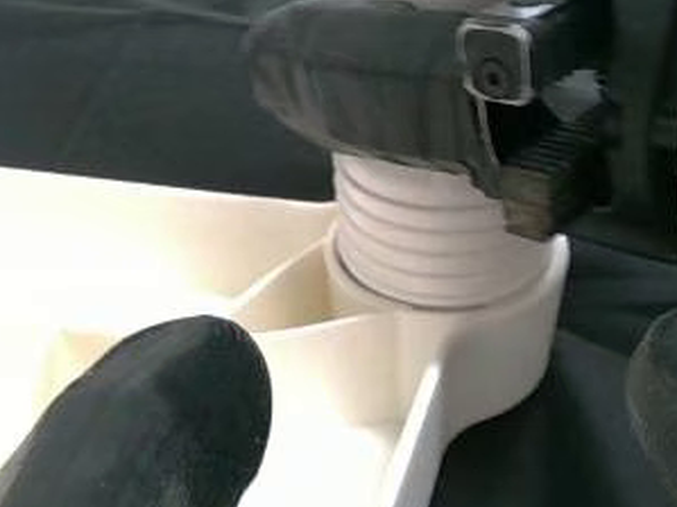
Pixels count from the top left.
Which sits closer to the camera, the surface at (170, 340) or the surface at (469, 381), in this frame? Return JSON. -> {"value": "surface at (170, 340)"}
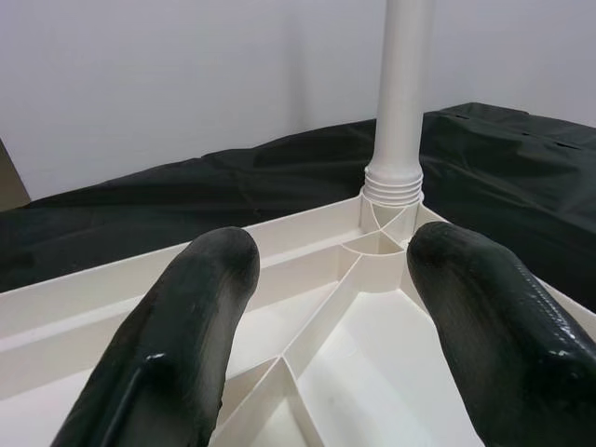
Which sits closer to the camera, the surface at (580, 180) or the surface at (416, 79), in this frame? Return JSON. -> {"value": "surface at (416, 79)"}
